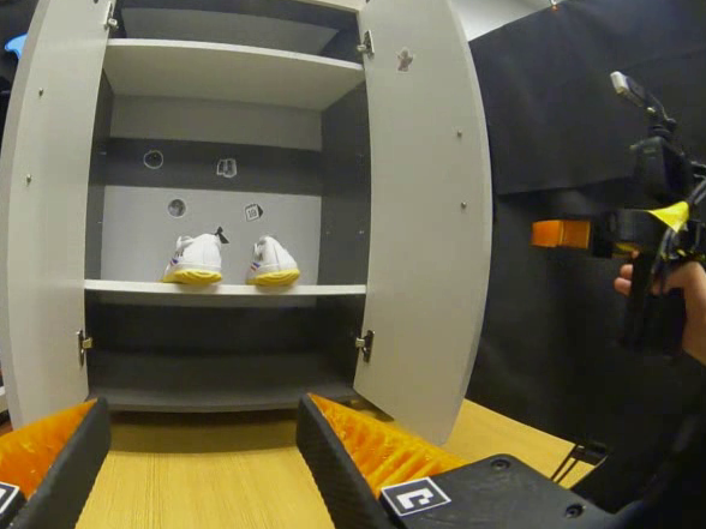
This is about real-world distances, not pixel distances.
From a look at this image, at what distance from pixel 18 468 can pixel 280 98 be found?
80.2 cm

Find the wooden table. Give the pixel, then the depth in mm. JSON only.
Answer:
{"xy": [197, 518], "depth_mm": 359}

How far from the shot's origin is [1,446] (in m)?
0.068

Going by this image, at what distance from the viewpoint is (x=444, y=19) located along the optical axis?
38.6 cm

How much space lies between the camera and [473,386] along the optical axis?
127.0cm

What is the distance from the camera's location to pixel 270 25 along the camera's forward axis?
0.611 metres

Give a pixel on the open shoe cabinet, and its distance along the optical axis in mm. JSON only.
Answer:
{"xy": [221, 73], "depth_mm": 576}

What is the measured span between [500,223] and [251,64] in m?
0.930

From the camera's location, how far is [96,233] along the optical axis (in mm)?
553

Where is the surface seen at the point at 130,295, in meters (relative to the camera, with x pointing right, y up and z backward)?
(-0.417, -0.075, -0.638)

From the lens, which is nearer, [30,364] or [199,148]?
[30,364]

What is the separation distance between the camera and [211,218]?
731mm

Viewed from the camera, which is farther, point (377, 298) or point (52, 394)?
point (377, 298)

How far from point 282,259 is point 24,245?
1.109 ft

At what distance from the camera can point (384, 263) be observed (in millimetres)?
577

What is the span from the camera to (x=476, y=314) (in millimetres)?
414

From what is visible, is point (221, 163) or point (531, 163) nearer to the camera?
point (221, 163)

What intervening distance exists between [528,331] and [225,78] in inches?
46.26

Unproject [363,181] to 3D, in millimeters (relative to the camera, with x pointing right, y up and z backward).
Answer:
(22, 158, -646)
